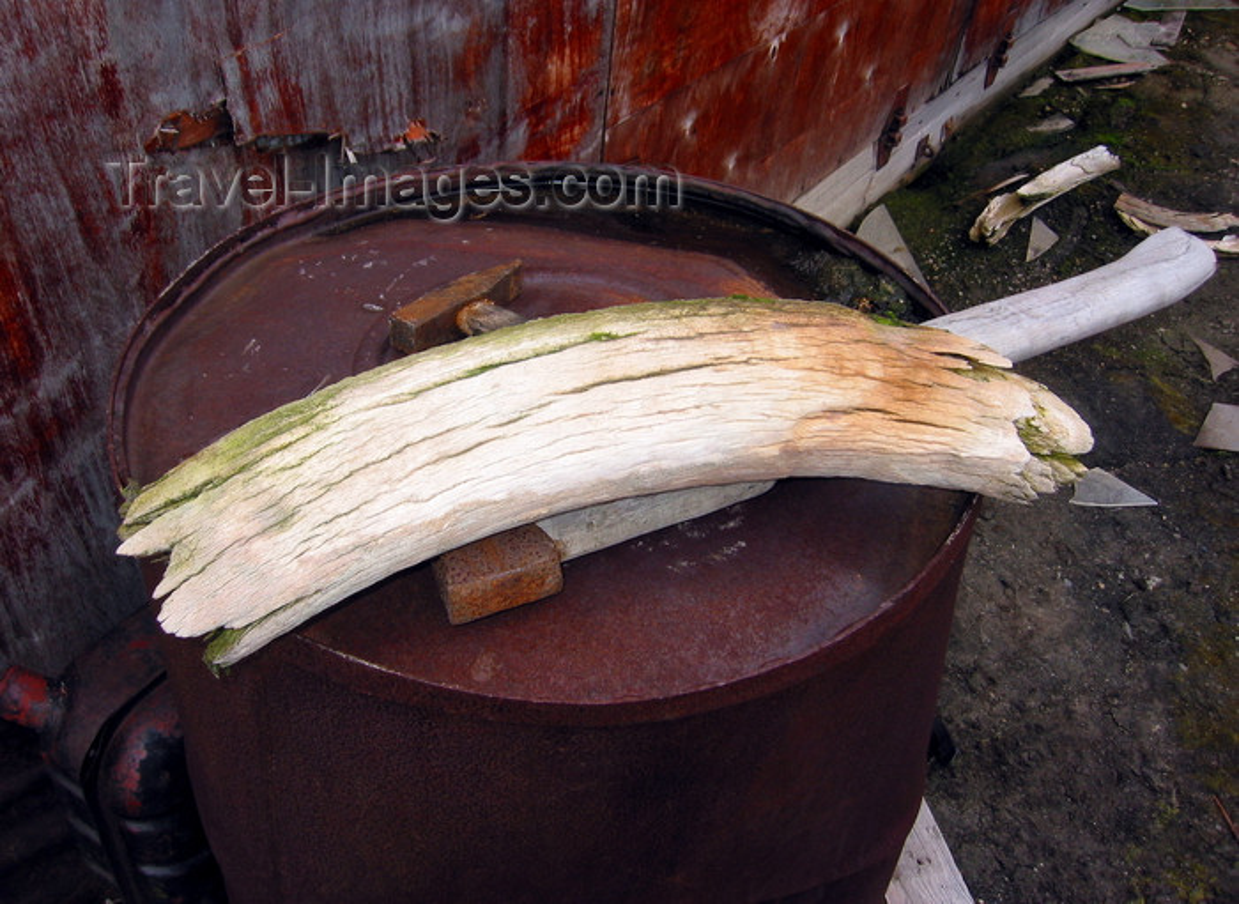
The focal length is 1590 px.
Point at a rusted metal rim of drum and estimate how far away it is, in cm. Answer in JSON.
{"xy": [547, 708], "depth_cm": 94.0}
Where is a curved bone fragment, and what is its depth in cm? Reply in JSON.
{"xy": [574, 448], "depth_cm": 98.2}
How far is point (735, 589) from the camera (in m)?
1.021
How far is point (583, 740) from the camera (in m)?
0.967
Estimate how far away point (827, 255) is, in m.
1.302
